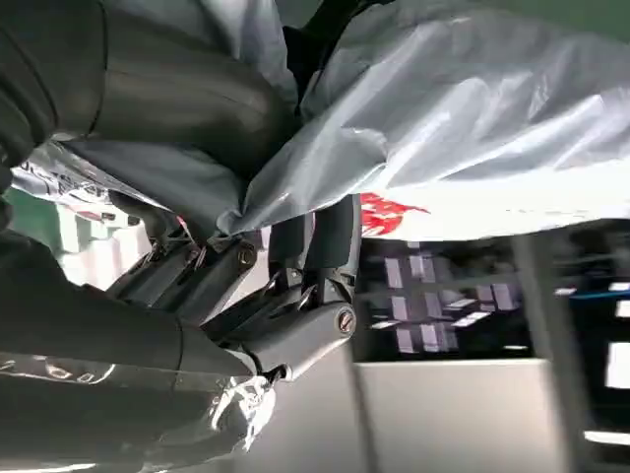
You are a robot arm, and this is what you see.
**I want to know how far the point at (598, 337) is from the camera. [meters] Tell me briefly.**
The depth is 2.36 m.

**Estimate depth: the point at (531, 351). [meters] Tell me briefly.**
It's 2.49 m away.

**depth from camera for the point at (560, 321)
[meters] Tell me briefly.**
Around 2.43 m.

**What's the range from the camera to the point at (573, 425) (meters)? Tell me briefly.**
Maybe 2.36 m.

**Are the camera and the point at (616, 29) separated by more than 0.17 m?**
yes

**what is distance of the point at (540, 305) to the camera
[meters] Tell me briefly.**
Depth: 2.43 m.

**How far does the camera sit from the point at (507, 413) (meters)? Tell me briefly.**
2.51 m, roughly.

